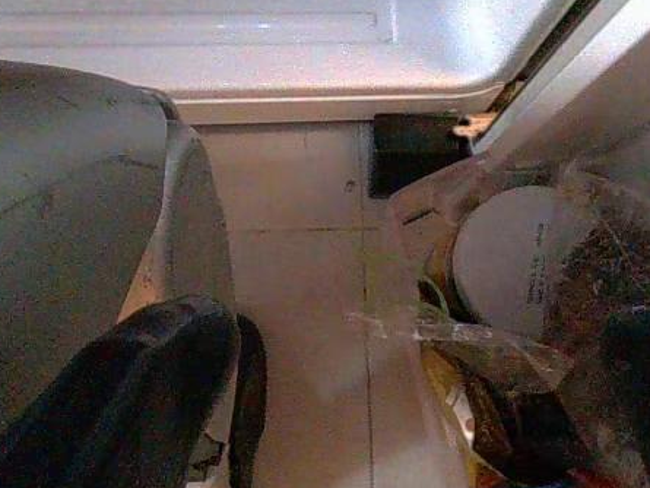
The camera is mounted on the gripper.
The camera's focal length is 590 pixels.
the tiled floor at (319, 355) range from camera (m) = 0.547
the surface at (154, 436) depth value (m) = 0.074
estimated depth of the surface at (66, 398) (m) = 0.069
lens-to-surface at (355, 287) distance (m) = 0.550
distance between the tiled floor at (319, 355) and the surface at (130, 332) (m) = 0.476
